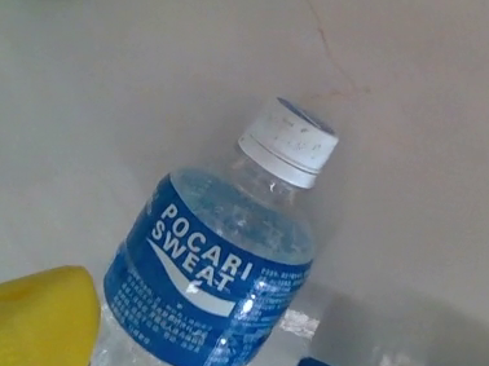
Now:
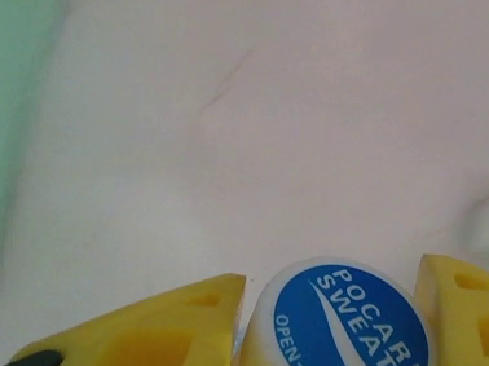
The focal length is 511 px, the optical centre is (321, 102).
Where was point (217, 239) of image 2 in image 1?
out of view
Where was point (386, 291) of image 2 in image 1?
on the gripper
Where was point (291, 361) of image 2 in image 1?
moved
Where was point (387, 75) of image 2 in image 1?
out of view
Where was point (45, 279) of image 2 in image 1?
out of view
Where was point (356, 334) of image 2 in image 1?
moved
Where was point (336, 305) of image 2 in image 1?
moved
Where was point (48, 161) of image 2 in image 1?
out of view
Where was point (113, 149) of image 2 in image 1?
out of view
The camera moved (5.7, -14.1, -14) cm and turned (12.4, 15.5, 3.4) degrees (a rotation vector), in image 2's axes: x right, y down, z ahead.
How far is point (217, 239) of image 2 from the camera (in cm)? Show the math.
Match in image 1: out of view, so can't triangulate
Depth ≈ 36.4 cm
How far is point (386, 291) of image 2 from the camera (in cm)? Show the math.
Match in image 1: it moves with the camera, so can't triangulate
Depth ≈ 7.9 cm
